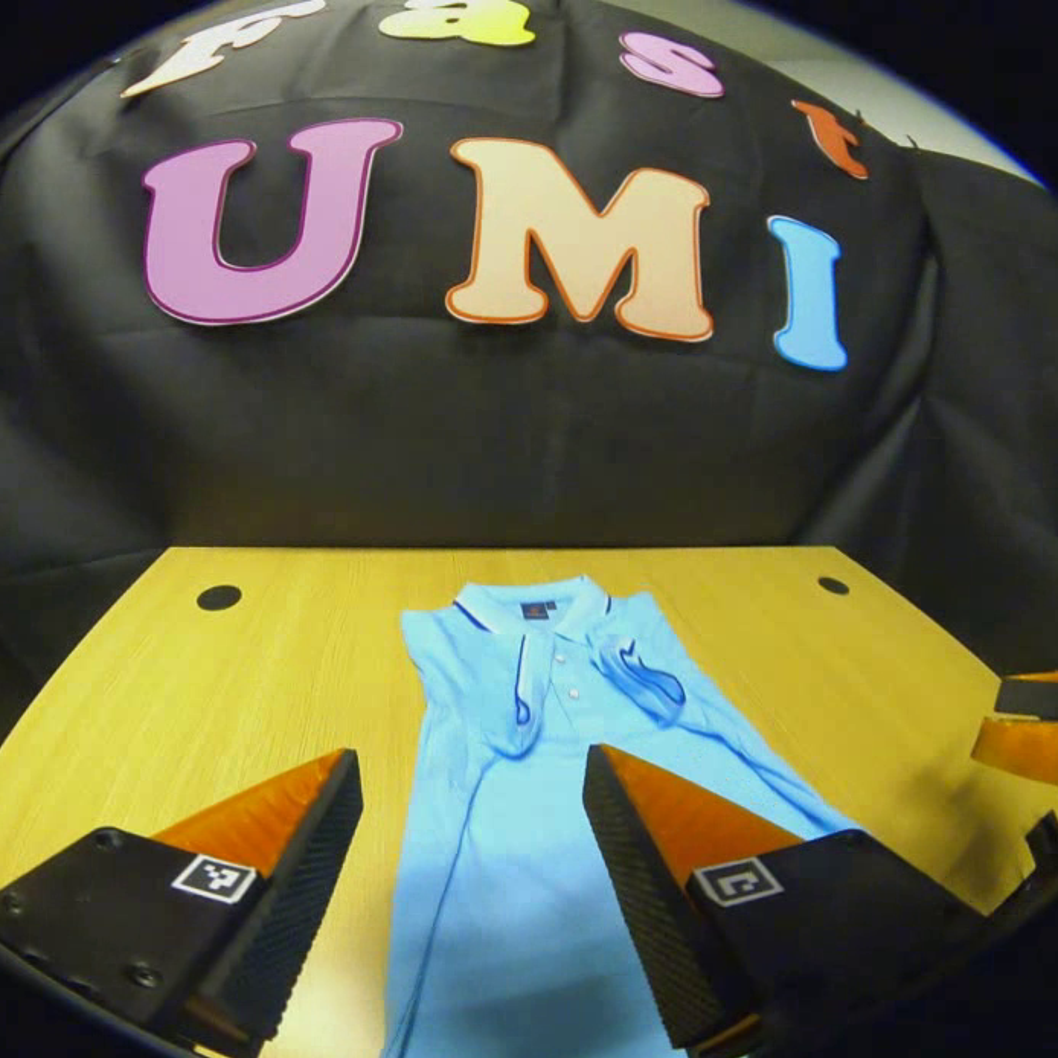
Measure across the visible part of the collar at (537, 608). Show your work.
Real span: about 16.9 cm
Endpoints: (456, 608), (612, 608)
Span in pixels = 612 - 456 = 156 px
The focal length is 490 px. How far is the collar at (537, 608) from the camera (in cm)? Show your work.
Distance = focal length * real span / span in pixels = 490 * 16.9 / 156 = 53.1 cm
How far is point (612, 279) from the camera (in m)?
0.451
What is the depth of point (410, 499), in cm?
59.0
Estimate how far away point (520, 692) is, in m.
0.369
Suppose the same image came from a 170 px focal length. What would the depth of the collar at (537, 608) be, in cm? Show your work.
Distance = focal length * real span / span in pixels = 170 * 16.9 / 156 = 18.4 cm
